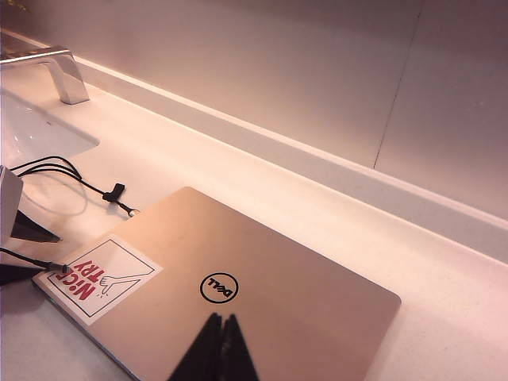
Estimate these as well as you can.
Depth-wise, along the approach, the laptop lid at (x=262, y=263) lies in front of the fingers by 0.247m.
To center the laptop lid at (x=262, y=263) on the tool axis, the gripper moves 0.008m right and 0.207m down.
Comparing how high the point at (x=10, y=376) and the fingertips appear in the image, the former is lower.
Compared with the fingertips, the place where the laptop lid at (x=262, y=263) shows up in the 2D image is higher.
